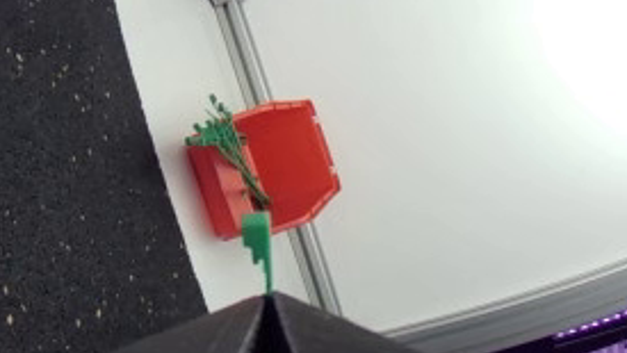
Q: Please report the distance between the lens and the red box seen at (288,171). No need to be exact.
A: About 78 cm
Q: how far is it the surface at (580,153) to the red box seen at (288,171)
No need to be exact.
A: About 49 cm
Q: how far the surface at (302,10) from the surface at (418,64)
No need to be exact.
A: About 22 cm
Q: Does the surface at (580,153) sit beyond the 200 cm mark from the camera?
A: No
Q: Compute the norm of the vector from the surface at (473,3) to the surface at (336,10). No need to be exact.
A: About 23 cm
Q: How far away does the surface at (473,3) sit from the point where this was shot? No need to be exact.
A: About 80 cm
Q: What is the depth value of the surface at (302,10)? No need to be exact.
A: About 87 cm
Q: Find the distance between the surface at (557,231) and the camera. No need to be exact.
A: About 81 cm
